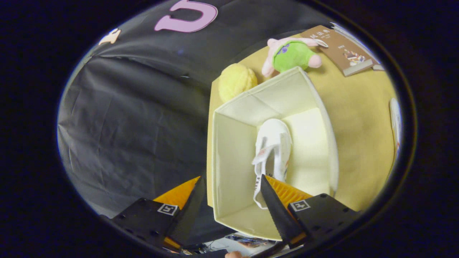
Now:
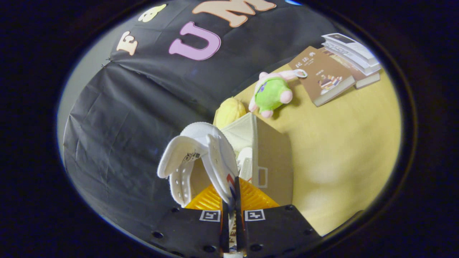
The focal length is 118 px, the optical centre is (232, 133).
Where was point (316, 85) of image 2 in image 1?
[342, 57]
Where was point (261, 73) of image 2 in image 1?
[269, 40]
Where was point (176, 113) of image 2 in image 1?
[165, 90]
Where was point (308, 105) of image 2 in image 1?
[335, 74]
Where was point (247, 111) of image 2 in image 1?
[259, 76]
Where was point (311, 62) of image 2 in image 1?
[328, 37]
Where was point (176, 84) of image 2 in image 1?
[164, 60]
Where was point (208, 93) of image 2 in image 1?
[201, 65]
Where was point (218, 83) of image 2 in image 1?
[213, 53]
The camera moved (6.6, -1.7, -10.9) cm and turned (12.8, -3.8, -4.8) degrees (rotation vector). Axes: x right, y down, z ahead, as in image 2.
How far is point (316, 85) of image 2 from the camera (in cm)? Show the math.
In image 1: (342, 57)
Lens distortion: too large to triangulate
Estimated depth ≈ 25.0 cm
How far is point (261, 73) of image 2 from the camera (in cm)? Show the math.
In image 1: (269, 40)
Lens distortion: too large to triangulate
Estimated depth ≈ 48.4 cm
